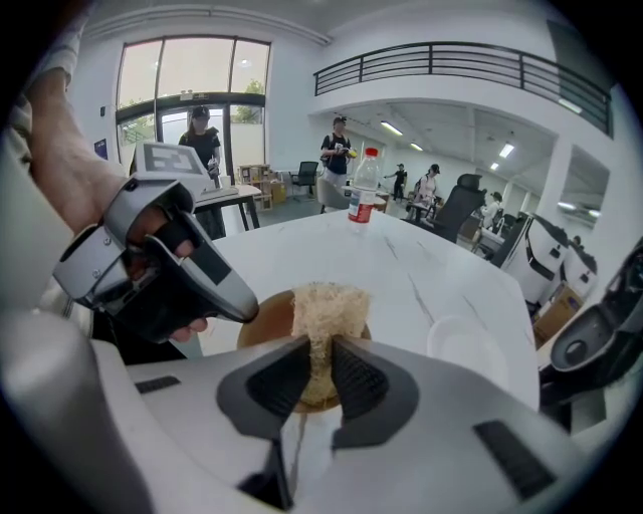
Estimate depth: point (233, 343).
Options: 13 inches | 6 inches | 3 inches
6 inches
Please tell me whether point (437, 327) or point (413, 316) is farther from the camera.
Options: point (437, 327) | point (413, 316)
point (413, 316)
I need the actual distance from point (437, 327) to point (389, 278), not the on-screen one.
Options: 9 inches | 2 inches | 5 inches | 18 inches
5 inches
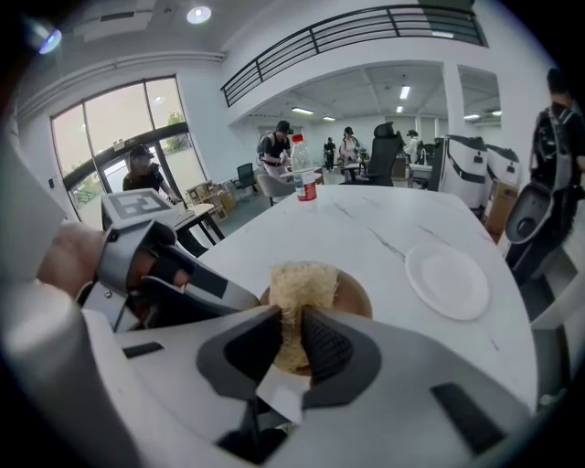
Estimate depth: point (288, 119).
Options: 71 inches | 166 inches | 109 inches
166 inches
Please tell me whether point (220, 299) or point (276, 185) is farther from the camera.
Options: point (276, 185) | point (220, 299)
point (276, 185)
I need the actual distance from point (220, 299) to point (395, 306), not the on-screen one.
Options: 16 inches | 8 inches | 4 inches
8 inches
